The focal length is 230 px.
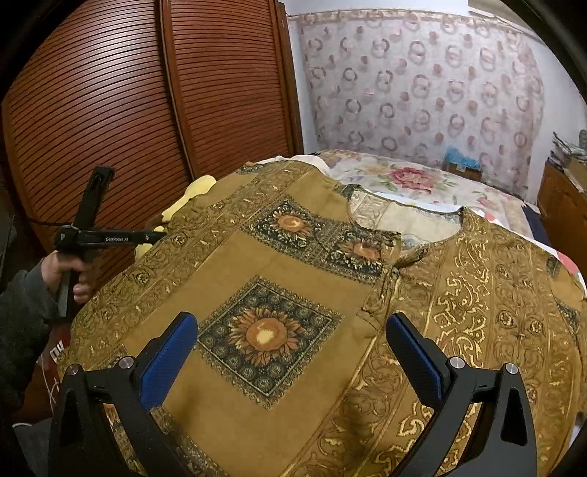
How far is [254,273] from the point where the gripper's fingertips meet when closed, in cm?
14.5

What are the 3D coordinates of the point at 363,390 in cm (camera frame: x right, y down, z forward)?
(5.1, 10.2, 13.8)

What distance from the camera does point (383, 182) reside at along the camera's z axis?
1019 mm

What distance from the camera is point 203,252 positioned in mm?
299

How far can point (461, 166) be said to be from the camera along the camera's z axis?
50.23 inches

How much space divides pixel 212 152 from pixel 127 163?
0.379 metres

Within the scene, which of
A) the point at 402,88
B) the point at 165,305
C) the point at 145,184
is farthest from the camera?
the point at 402,88

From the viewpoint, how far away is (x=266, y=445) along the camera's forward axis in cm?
12.1

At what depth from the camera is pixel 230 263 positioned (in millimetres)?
281

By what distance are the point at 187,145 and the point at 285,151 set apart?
657 millimetres

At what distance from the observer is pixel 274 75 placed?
3.233 ft

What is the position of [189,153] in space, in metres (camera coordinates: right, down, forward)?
(-0.415, -0.386, 0.787)

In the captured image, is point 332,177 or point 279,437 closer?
point 279,437

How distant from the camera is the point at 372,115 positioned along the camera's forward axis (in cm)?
164.7

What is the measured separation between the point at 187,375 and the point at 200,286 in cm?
11.6

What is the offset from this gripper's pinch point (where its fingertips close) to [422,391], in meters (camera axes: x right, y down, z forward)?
(0.049, 0.019, -0.063)

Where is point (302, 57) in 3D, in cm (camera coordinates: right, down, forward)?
(8.3, -182.1, 158.2)

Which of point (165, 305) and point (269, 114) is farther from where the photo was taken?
point (269, 114)

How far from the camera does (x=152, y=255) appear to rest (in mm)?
297

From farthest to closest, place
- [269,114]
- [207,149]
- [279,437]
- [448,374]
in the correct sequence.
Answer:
[269,114]
[207,149]
[279,437]
[448,374]

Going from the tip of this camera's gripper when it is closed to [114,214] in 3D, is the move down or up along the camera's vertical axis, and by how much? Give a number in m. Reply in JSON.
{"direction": "up", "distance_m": 0.161}

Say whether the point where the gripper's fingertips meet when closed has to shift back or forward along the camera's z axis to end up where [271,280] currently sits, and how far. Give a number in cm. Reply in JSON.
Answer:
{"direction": "forward", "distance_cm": 12.5}

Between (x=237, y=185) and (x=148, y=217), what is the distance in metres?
0.578

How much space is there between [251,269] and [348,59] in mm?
2071

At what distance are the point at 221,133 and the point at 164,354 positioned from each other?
102.0cm

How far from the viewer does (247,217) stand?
0.333m

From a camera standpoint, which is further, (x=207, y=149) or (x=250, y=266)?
(x=207, y=149)
